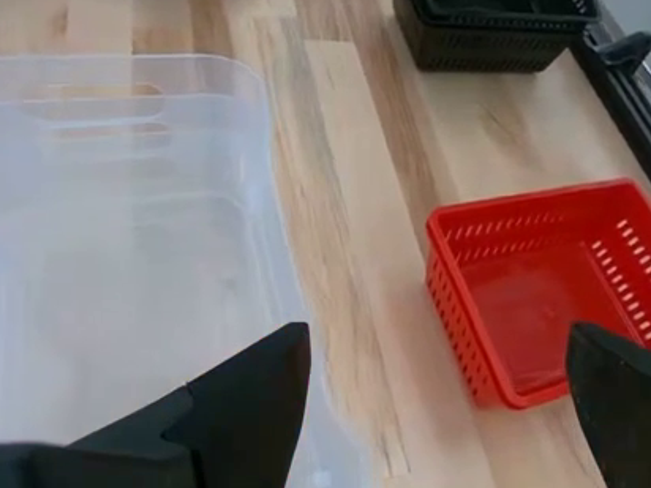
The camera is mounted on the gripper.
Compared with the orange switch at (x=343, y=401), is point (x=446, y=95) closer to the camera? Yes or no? I don't see the orange switch anywhere in the frame.
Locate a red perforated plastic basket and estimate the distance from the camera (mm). (x=575, y=288), 331 mm
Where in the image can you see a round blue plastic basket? This photo doesn't show any round blue plastic basket.
